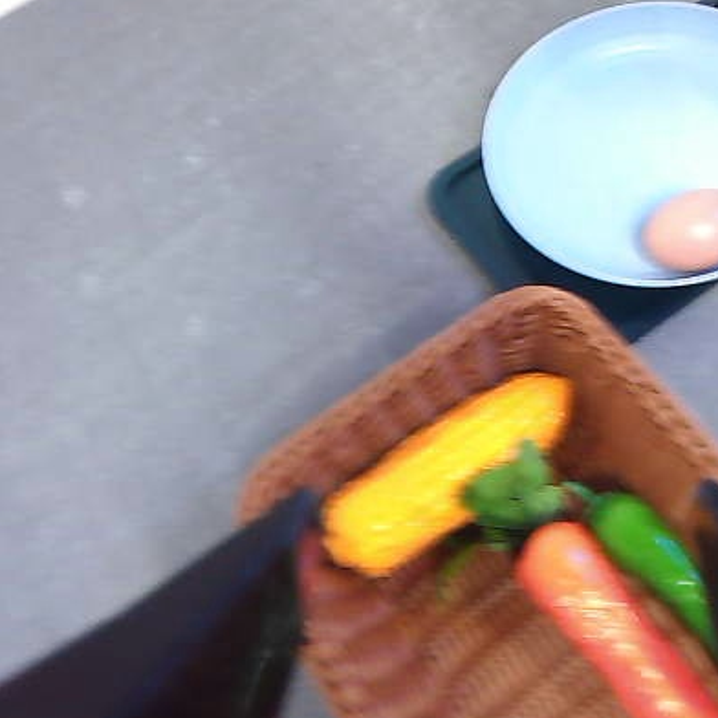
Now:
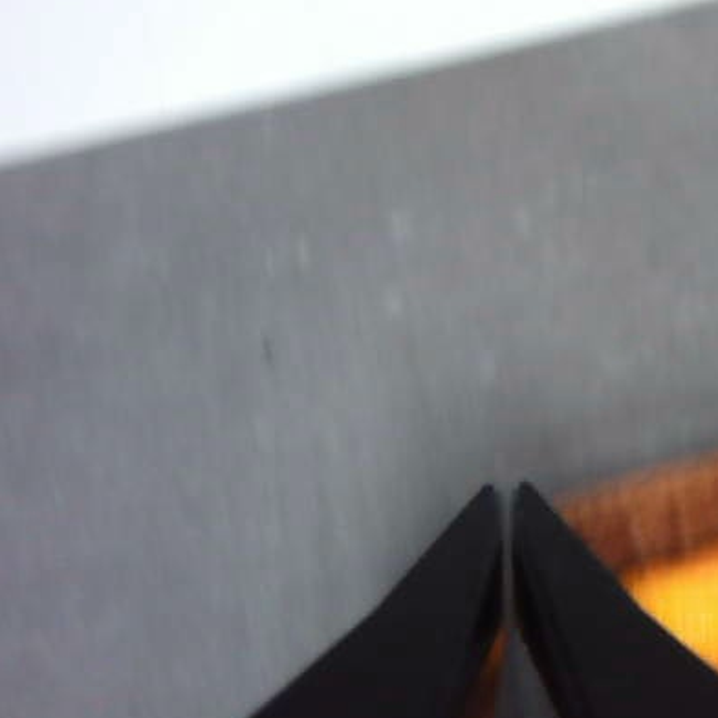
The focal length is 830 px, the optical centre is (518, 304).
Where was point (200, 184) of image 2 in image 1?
out of view
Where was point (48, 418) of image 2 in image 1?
out of view
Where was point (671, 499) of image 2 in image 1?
[349, 425]
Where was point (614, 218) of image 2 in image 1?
[278, 135]
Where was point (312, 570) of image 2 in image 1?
[86, 558]
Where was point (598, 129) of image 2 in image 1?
[242, 33]
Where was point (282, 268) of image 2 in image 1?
out of view
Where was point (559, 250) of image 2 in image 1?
[233, 183]
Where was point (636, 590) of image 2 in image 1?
[333, 510]
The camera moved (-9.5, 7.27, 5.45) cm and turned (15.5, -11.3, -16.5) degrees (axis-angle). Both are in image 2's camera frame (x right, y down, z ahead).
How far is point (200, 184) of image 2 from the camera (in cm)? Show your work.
In image 1: out of view, so can't triangulate
Depth by eye ≈ 61.3 cm
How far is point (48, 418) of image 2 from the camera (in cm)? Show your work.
In image 1: out of view, so can't triangulate
Depth by eye ≈ 47.2 cm
